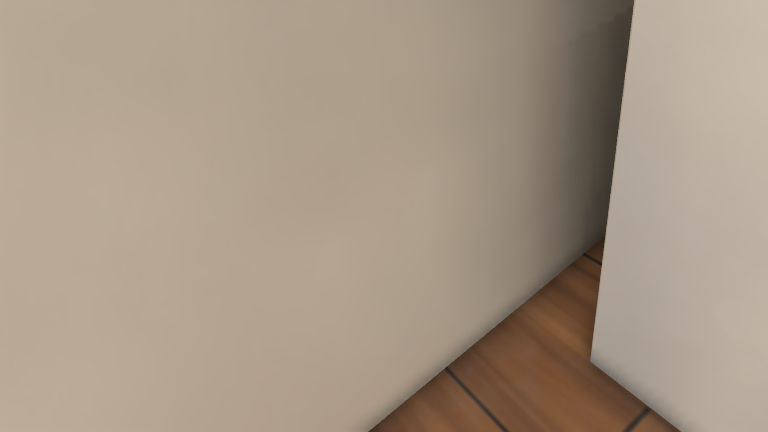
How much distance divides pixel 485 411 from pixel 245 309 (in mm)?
296

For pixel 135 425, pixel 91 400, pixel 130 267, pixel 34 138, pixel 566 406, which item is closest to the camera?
pixel 34 138

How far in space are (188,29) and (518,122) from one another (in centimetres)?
27.5

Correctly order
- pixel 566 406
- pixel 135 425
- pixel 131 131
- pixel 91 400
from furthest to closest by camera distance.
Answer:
pixel 566 406, pixel 135 425, pixel 91 400, pixel 131 131

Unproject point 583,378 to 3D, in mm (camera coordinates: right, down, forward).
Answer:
(212, 172, 477)

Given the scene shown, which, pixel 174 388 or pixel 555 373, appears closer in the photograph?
pixel 174 388

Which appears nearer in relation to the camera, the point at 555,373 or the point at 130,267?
the point at 130,267

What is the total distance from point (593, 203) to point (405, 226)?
293 mm

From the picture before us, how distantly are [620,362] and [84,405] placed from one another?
0.448m

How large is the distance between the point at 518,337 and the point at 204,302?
0.372 meters

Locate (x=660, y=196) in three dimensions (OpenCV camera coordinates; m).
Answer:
(0.181, -0.013, 0.295)

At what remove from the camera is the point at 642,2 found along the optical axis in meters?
0.237

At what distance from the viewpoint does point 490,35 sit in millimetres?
329

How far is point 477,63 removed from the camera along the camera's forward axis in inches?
13.18

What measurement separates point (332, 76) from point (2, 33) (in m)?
0.153

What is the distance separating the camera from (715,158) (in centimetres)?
25.1

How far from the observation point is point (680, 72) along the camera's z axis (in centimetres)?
24.1

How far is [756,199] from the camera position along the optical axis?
244 millimetres

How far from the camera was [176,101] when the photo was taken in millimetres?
230

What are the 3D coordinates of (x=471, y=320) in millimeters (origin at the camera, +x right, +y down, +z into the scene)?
(99, 118, 507)

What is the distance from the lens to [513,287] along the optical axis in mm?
528

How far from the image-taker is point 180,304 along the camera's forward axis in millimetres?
286

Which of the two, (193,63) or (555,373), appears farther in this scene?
(555,373)
